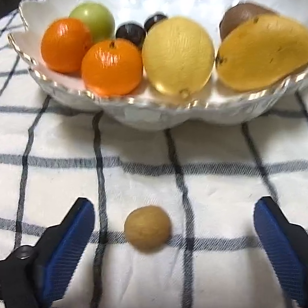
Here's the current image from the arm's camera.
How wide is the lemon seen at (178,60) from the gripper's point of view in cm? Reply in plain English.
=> A gripper closing on the lemon seen at (178,60) needs an opening of about 5.3 centimeters.
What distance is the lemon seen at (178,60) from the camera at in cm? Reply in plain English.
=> From the viewpoint of this photo, the lemon seen at (178,60) is 16.3 centimeters away.
